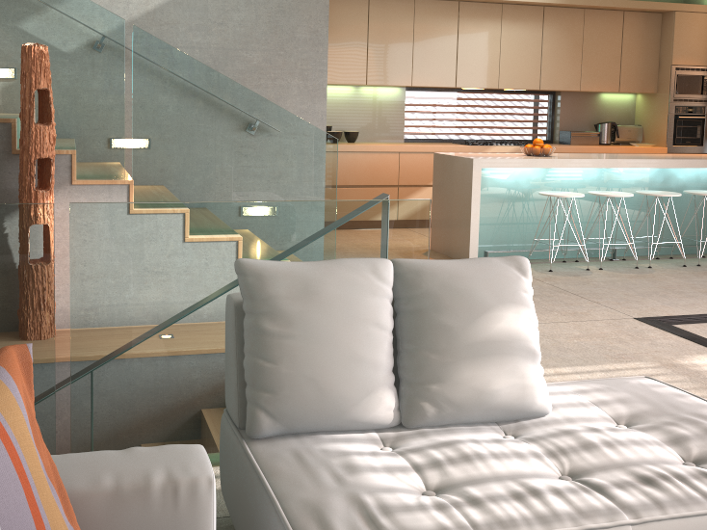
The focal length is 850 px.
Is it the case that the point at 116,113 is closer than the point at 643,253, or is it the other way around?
the point at 116,113

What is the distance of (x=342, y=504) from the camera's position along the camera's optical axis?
6.70ft

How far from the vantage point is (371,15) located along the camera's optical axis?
8893 mm

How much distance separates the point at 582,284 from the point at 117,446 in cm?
443

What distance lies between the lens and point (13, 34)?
4579mm

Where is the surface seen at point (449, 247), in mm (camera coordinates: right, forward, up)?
(845, 7604, 163)

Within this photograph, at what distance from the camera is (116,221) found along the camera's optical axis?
9.50 feet

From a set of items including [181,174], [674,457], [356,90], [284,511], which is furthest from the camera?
[356,90]

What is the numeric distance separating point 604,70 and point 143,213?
8.16m

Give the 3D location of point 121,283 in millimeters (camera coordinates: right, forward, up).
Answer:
(-806, 2944, -66)

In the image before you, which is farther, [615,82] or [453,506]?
[615,82]

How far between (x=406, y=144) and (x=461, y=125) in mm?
1042

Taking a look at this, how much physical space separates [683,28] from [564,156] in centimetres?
340

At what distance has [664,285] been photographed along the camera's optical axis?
21.9 feet

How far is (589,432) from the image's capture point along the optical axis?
2.56 metres

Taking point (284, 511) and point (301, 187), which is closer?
point (284, 511)

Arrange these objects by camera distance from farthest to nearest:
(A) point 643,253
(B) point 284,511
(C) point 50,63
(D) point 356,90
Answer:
(D) point 356,90 → (A) point 643,253 → (C) point 50,63 → (B) point 284,511

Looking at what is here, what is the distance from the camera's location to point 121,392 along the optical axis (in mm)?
3017

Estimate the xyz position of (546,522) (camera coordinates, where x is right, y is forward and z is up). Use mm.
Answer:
(436, 2022, -580)

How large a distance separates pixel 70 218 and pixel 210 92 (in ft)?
7.60

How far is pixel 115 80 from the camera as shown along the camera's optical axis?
4802 mm

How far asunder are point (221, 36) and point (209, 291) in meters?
3.69

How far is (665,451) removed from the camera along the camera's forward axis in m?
2.48
